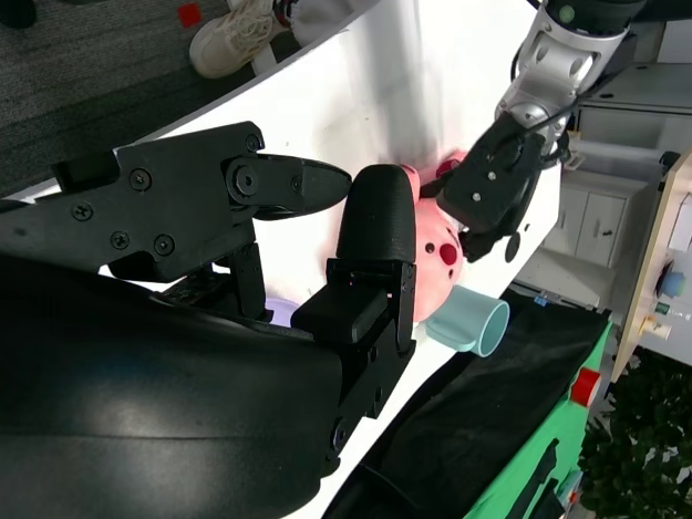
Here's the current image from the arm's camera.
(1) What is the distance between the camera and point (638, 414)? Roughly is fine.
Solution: 110 in
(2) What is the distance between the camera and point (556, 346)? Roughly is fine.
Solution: 40 in
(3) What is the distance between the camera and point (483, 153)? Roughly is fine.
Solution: 14 in
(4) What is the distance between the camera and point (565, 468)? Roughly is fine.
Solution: 50 in
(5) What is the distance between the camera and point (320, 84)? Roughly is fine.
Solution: 15 in
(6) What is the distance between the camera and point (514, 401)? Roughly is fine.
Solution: 37 in
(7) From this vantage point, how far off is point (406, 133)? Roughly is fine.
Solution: 19 in
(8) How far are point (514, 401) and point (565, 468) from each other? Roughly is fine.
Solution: 20 in
